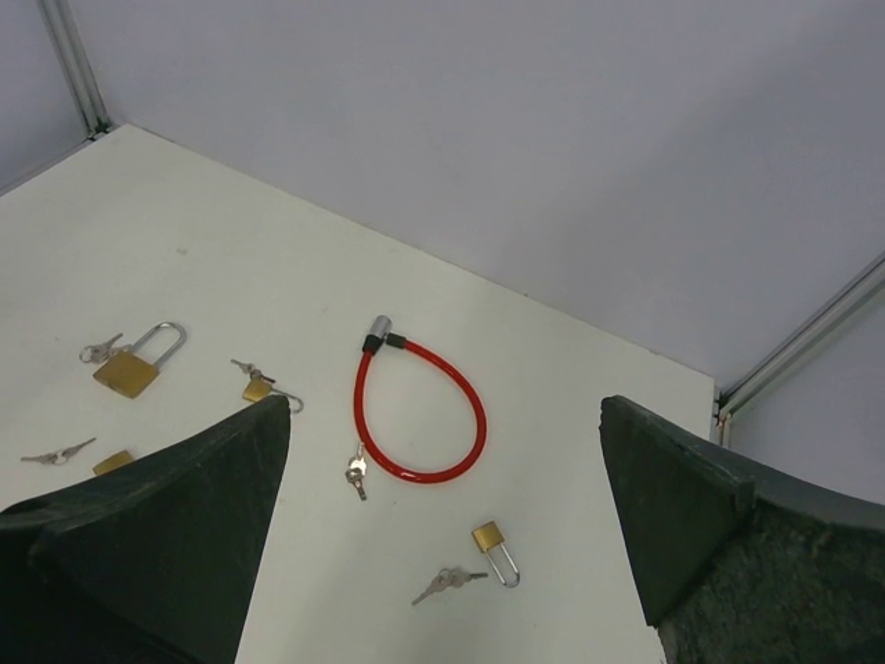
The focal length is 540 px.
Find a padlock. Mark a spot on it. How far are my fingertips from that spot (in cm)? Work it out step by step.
Where the fingertips would meet: pixel (444, 406), depth ≈ 14.9 cm
Padlock: pixel (127, 374), depth ≈ 65.1 cm
Ahead = object depth - fingertip depth = 65.1 - 14.9 = 50.2 cm
Right of the fingertips ≈ -38.7 cm
Down from the fingertips ≈ 2.5 cm
Distance = sqrt(ahead^2 + right^2 + down^2) = sqrt(50.2^2 + (-38.7)^2 + 2.5^2) = 63.4 cm
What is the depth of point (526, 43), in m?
0.607
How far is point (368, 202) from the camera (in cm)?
86.9
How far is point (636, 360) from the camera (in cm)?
84.1
